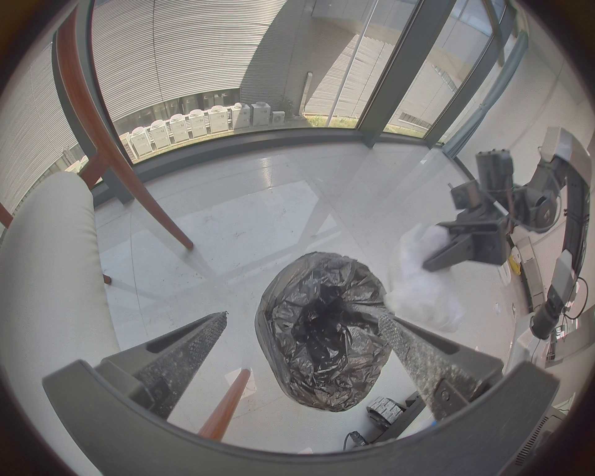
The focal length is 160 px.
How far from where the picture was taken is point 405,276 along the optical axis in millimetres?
120

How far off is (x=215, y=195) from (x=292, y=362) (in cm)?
60.6

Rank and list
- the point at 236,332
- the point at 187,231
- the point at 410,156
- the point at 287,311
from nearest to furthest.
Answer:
the point at 287,311 → the point at 236,332 → the point at 187,231 → the point at 410,156

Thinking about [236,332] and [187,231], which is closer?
[236,332]

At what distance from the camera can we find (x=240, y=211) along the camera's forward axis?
0.574 metres

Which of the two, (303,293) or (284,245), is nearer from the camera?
(303,293)

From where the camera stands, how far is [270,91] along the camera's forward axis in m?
0.582

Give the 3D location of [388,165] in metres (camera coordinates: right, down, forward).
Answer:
(0.656, -0.521, 1.011)

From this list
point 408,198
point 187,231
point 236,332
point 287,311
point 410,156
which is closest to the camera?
point 287,311

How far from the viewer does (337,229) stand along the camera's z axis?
636 millimetres

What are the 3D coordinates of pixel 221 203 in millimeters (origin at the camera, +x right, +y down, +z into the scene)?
(-291, -130, 571)

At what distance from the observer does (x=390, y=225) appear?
2.380ft

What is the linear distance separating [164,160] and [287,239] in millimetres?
643

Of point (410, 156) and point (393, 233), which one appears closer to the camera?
point (393, 233)

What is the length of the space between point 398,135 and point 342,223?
1.418 metres

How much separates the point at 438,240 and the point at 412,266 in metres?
0.049

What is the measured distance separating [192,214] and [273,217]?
30.4 cm

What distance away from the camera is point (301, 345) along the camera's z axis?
224mm

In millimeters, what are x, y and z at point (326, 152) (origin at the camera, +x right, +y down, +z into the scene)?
(166, -505, 877)

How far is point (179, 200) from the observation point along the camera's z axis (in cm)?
53.2

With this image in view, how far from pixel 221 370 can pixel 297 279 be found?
375 mm

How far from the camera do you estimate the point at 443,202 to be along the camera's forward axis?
1035mm

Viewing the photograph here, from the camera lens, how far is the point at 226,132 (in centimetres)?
65.8
